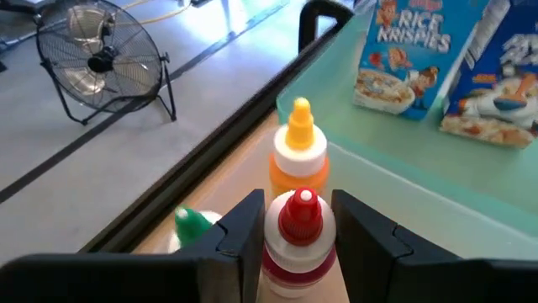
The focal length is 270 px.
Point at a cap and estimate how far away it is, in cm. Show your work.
Pixel: (299, 217)
Endpoints: (279, 216), (321, 216)
Size in the image = 321 - 279 = 42 px
Physical size ≈ 1.3 cm
Depth = focal length * physical size / size in the image = 270 * 1.3 / 42 = 8.4 cm
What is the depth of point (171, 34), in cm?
208.8
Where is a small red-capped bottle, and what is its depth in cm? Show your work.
Pixel: (299, 252)
Endpoints: (265, 242), (333, 242)
Size in the image = 333 - 265 = 68 px
Physical size ≈ 2.3 cm
Depth = focal length * physical size / size in the image = 270 * 2.3 / 68 = 9.1 cm
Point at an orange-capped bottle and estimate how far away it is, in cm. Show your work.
Pixel: (299, 159)
Endpoints: (274, 148), (326, 144)
Size in the image = sqrt((326 - 274)^2 + (148 - 144)^2) = 52 px
Physical size ≈ 2.6 cm
Depth = focal length * physical size / size in the image = 270 * 2.6 / 52 = 13.5 cm
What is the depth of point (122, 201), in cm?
118.6
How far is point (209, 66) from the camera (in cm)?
180.5
